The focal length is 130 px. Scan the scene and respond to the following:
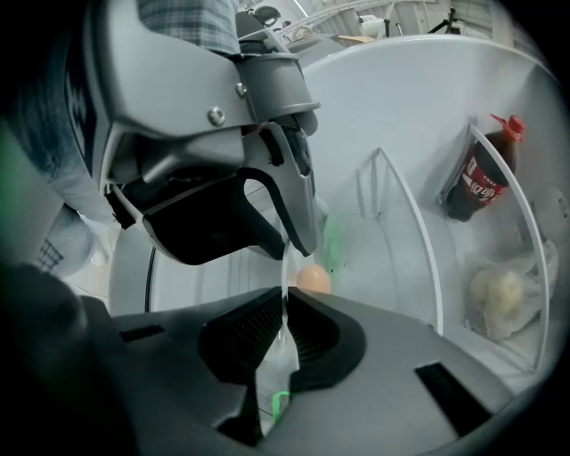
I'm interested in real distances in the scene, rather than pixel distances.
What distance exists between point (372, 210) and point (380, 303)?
0.27m

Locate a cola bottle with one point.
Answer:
(472, 183)

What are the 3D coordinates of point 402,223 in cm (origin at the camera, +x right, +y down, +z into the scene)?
(35.3, 0.0, 33.5)

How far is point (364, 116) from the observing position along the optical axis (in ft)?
0.44

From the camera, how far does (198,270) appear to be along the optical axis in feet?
0.65

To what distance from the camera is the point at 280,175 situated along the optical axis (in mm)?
88

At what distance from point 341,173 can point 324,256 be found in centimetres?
19.6

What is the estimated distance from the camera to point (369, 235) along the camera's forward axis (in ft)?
1.26

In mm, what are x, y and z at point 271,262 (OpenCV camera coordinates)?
(-20, 53, 183)

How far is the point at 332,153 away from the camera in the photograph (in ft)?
0.64

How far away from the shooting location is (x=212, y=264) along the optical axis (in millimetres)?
223

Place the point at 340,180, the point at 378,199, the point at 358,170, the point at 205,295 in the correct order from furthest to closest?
the point at 378,199 → the point at 340,180 → the point at 358,170 → the point at 205,295

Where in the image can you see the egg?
(312,278)

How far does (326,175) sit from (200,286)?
298mm

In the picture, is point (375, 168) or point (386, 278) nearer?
point (375, 168)

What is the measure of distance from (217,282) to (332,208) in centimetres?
31.9

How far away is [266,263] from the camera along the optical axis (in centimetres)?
18.6

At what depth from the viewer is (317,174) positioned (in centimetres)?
23.7

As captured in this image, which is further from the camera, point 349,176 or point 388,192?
point 388,192
